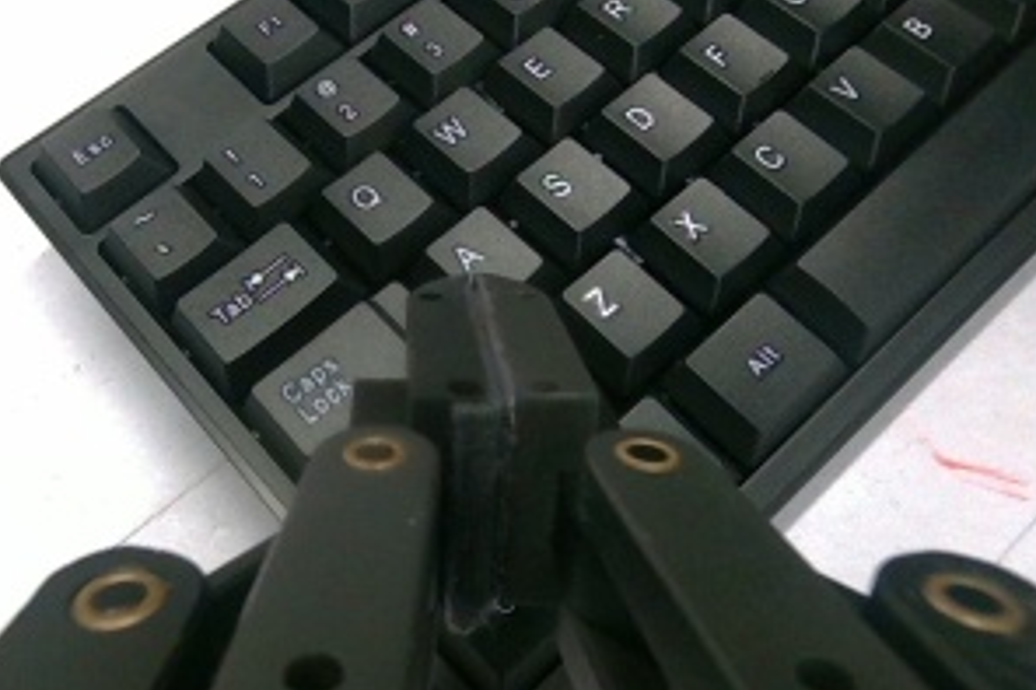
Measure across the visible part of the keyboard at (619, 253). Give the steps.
Actual span: about 15.2 cm
Edge pixels: (61, 253), (1030, 253)
Span in the image = 1030 - 61 = 969 px
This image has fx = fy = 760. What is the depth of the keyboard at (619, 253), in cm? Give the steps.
Depth = focal length * actual span / span in the image = 760 * 15.2 / 969 = 11.9 cm
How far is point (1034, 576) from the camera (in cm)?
11.0
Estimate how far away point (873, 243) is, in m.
0.11
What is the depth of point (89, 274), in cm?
12.1
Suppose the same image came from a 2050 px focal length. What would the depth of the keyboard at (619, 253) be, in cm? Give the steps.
Depth = focal length * actual span / span in the image = 2050 * 15.2 / 969 = 32.2 cm
